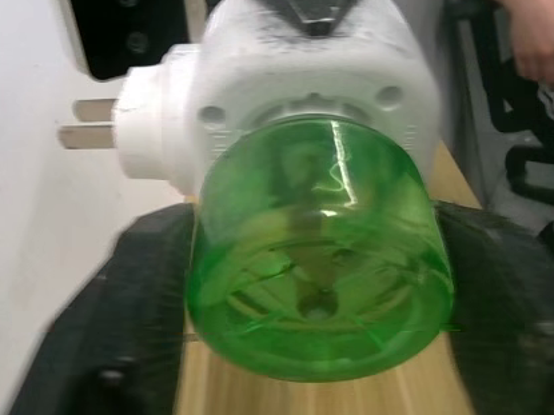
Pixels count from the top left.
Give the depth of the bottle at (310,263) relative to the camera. around 8.1 cm
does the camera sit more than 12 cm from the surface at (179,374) no
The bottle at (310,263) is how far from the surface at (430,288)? around 1.9 cm
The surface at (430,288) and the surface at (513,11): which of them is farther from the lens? the surface at (513,11)
